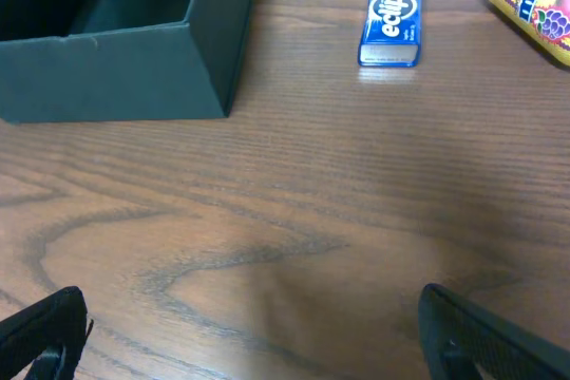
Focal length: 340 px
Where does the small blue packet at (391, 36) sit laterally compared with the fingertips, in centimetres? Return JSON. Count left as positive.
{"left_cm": -9.4}
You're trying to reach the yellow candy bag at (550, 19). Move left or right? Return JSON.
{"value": "right"}
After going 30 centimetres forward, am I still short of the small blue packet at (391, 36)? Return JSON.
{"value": false}
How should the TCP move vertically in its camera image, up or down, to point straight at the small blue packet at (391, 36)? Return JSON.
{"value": "up"}
